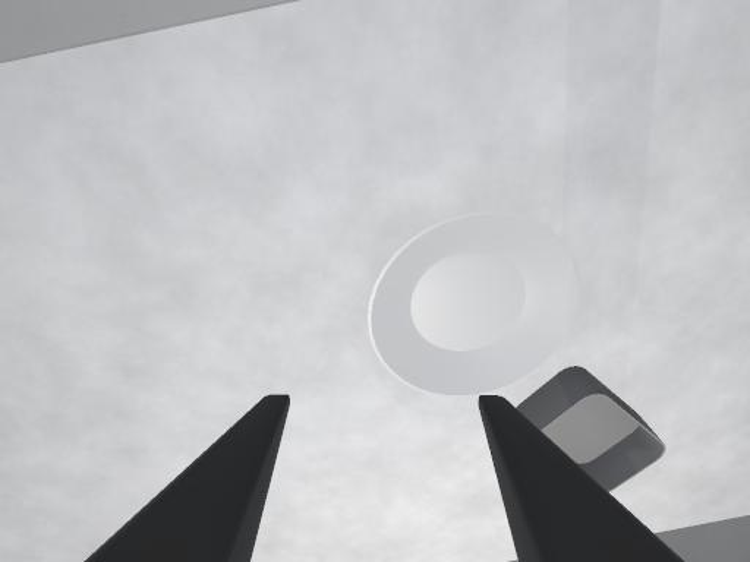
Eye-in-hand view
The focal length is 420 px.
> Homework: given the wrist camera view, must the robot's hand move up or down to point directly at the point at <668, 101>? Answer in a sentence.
In the gripper's camera frame, the direction toward the point at <668, 101> is up.
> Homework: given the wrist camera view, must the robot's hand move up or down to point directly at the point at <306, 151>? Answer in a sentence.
In the gripper's camera frame, the direction toward the point at <306, 151> is up.
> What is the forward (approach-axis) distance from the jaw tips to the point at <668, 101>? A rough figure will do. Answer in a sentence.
The gripper's remaining advance to be level with the point at <668, 101> is 277 mm.
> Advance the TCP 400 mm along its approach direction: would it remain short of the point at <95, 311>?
no
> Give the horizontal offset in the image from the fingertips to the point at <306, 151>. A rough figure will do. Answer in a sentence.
The lateral shift required before the jaws line up with the point at <306, 151> is 59 mm to the left.
